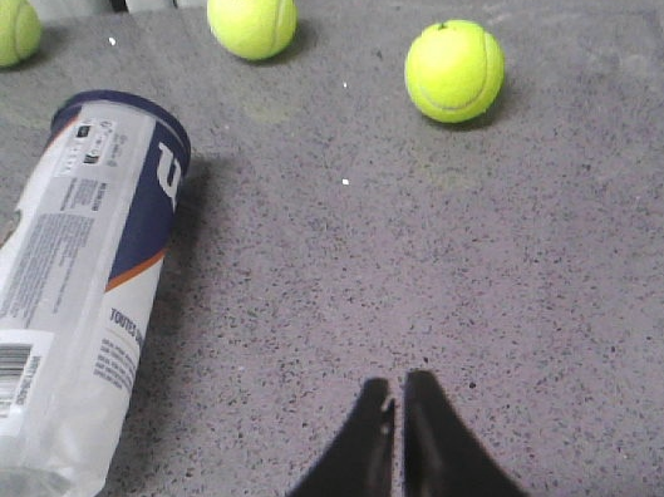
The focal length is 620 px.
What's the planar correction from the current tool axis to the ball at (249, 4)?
The planar move that aligns the end effector with the ball at (249, 4) is 11.7 cm to the left and 8.2 cm up.

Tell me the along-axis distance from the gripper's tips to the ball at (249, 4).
Counting only the direction the gripper points, the ball at (249, 4) is ahead of the jaw tips by 40.3 cm.

